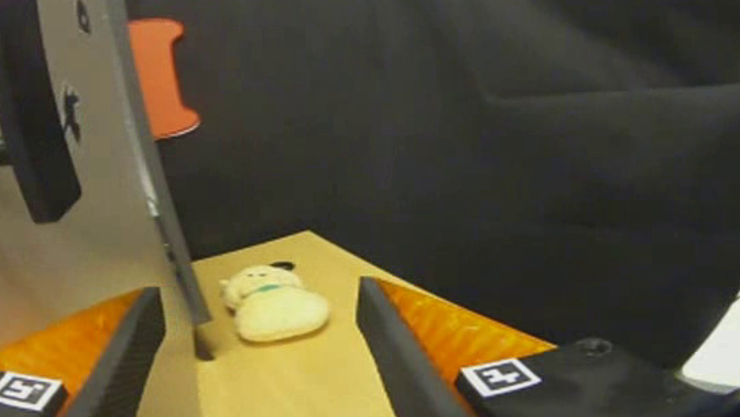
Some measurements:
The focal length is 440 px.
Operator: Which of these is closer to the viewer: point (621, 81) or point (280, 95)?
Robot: point (621, 81)
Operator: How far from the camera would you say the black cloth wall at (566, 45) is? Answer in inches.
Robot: 29.8
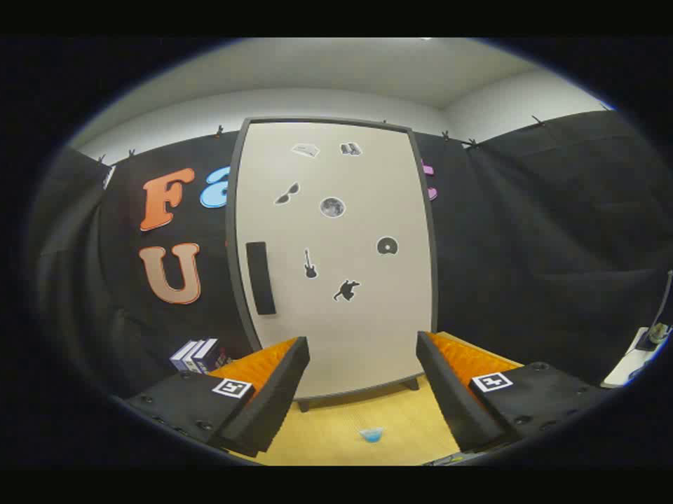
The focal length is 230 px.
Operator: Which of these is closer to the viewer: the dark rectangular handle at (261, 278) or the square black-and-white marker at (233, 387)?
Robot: square black-and-white marker
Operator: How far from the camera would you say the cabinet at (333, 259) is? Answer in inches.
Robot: 14.4
